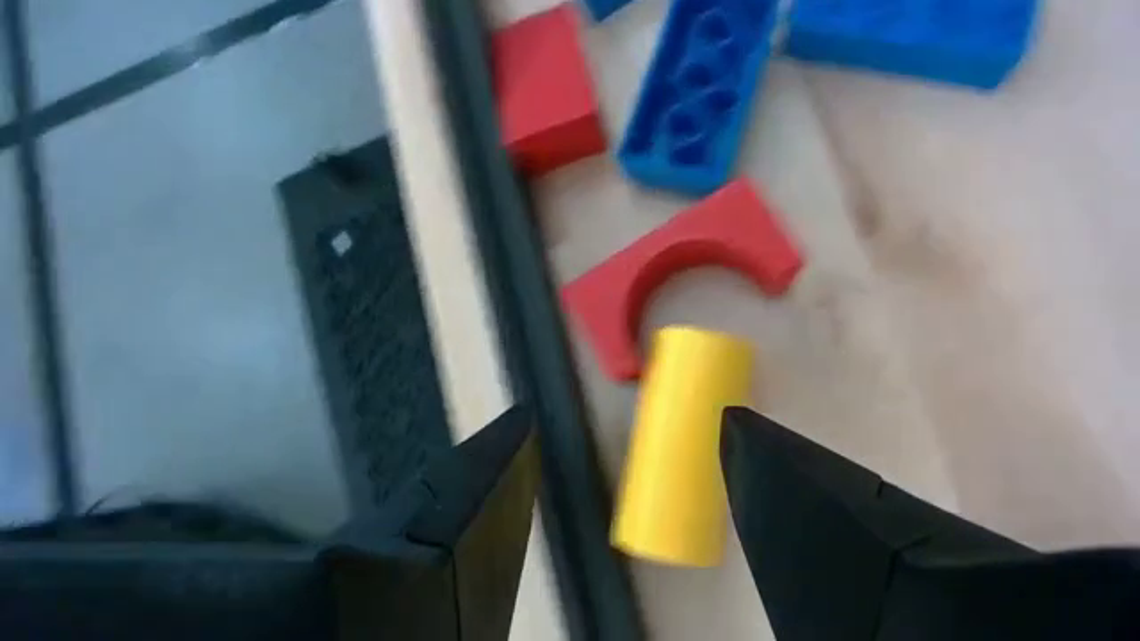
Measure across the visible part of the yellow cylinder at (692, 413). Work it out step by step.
Actual size: about 6.0 cm
Edge pixels: (663, 561), (709, 332)
Size in pixels = sqrt((709 - 663)^2 + (561 - 332)^2) = 234 px
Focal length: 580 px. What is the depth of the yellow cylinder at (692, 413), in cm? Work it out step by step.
Depth = focal length * actual size / size in pixels = 580 * 6.0 / 234 = 14.9 cm
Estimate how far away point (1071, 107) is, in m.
0.17
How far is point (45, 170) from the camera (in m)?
1.40
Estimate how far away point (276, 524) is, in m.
1.13
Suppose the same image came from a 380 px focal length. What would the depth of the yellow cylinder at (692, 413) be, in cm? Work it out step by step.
Depth = focal length * actual size / size in pixels = 380 * 6.0 / 234 = 9.7 cm
